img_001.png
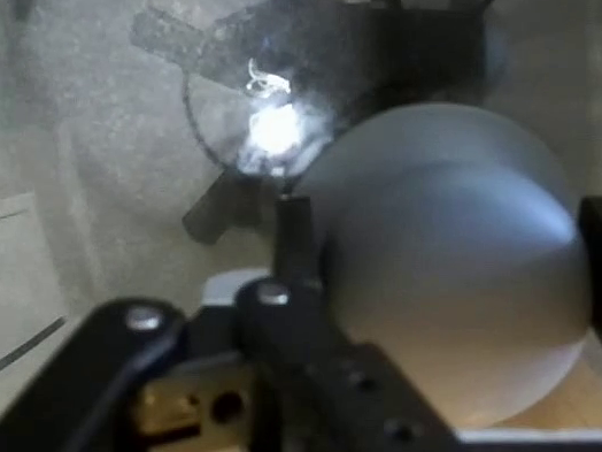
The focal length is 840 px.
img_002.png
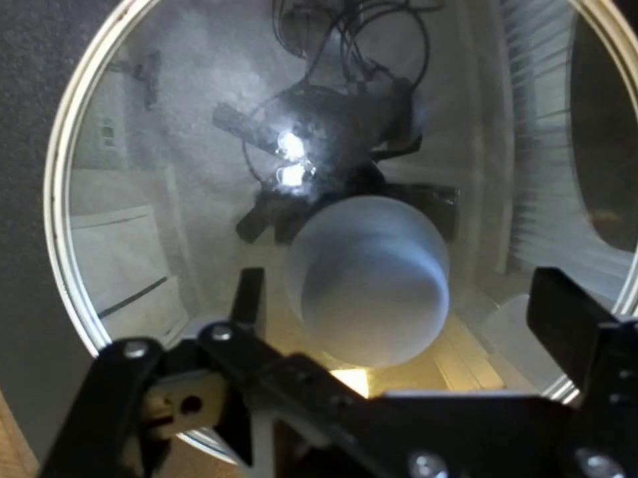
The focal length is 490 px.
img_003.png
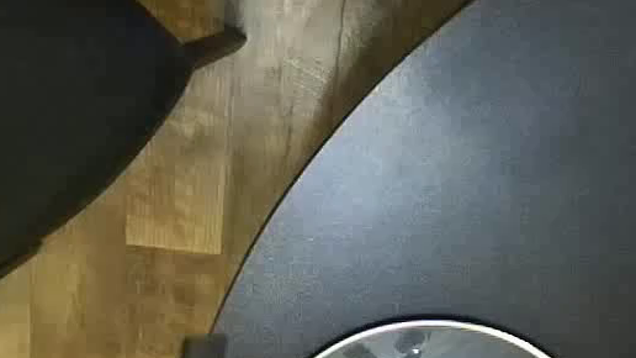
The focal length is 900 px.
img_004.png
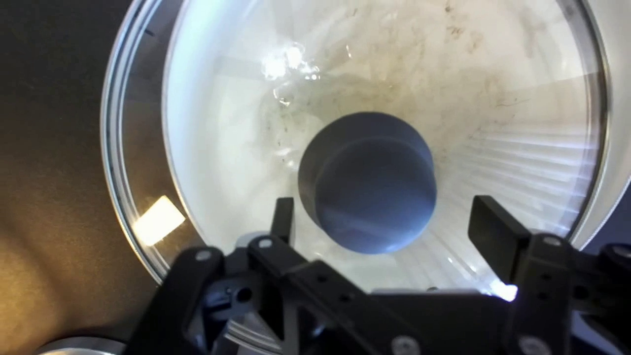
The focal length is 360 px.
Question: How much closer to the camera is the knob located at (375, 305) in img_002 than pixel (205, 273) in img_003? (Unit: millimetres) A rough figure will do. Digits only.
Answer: 1285

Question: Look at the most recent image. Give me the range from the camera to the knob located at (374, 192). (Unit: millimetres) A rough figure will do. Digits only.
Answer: 148

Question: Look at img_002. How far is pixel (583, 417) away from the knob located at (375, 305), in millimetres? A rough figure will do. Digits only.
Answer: 89

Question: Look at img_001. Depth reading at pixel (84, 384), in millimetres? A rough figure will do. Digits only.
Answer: 104

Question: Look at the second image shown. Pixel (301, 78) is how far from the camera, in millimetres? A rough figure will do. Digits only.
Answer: 202

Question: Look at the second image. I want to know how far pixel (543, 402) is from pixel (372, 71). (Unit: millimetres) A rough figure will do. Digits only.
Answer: 147

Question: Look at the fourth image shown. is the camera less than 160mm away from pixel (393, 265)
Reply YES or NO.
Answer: NO.

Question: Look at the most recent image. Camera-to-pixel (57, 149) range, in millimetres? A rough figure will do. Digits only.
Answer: 284

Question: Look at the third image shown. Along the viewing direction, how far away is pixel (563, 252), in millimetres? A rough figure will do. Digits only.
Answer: 606

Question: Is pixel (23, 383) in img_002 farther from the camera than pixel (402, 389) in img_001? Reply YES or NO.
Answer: YES.

